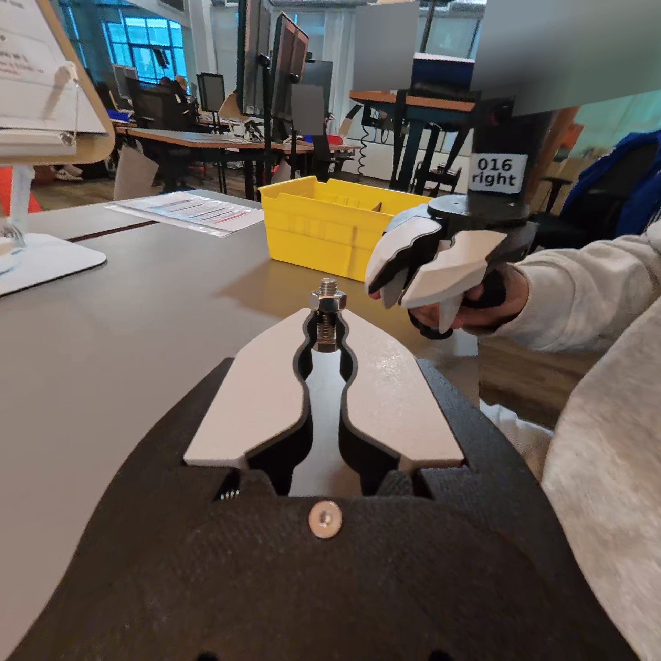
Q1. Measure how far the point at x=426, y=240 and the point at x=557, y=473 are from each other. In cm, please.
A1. 19.3 centimetres

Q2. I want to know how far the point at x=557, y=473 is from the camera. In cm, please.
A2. 20.1 centimetres

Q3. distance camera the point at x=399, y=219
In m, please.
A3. 0.215 metres

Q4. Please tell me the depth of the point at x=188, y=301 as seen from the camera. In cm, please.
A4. 32.4 centimetres

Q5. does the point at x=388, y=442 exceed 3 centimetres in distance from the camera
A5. yep

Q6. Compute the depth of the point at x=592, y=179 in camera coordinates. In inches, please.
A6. 76.4 inches

